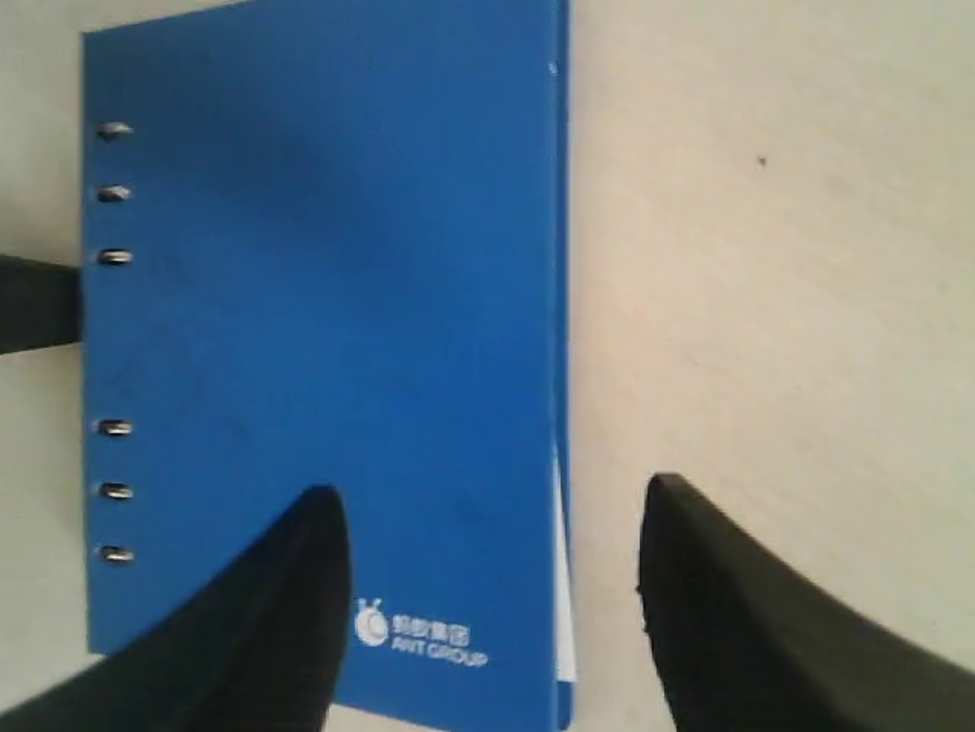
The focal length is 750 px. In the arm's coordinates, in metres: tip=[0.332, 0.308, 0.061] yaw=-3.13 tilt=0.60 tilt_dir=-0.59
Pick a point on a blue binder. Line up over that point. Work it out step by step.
Blue binder: pixel (323, 275)
Going straight down, the gripper lands at: (619, 472)
Gap right in the image ≈ -0.075 m
Gap up in the image ≈ 0.045 m
Image right, in the arm's axes = (cos(yaw), sin(yaw)) = (cos(-3.13), sin(-3.13)) = (-1.000, -0.012)
Image up, in the arm's axes = (-sin(yaw), cos(yaw)) = (0.012, -1.000)
Move = gap right · image right + gap up · image up = -0.075 · (-1.000, -0.012) + 0.045 · (0.012, -1.000) = (0.076, -0.044) m
Target = tip + move = (0.332, 0.308) + (0.076, -0.044) = (0.408, 0.264) m
Length of the move = √(0.076² + (-0.044)²) = 0.088 m
Already lined up (within 0.02 m)? 0.088 ≥ 0.02, so no
